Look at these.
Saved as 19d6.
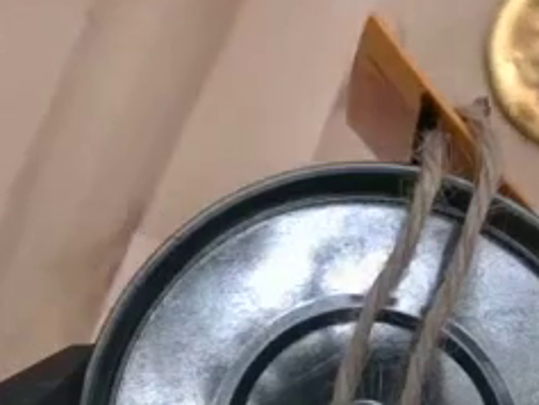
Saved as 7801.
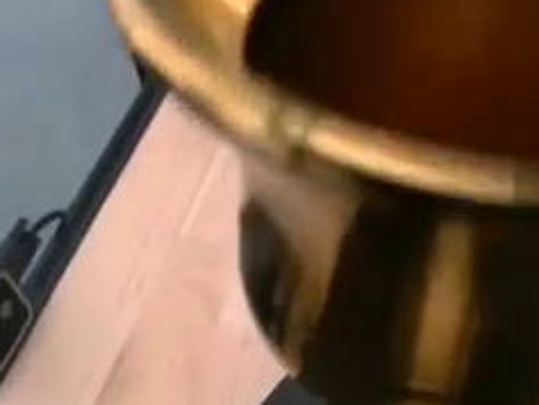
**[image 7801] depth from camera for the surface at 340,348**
Roughly 6.5 centimetres

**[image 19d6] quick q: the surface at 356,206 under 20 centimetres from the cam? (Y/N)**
Y

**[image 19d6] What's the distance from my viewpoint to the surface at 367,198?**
Roughly 10.4 centimetres

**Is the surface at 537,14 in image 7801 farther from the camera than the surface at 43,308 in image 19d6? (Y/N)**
N

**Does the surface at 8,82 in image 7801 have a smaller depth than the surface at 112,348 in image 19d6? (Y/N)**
N

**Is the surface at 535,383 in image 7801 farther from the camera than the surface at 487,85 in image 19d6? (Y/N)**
N

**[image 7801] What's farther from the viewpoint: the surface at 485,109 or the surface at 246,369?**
The surface at 246,369

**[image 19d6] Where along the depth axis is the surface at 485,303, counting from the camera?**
Roughly 9.8 centimetres

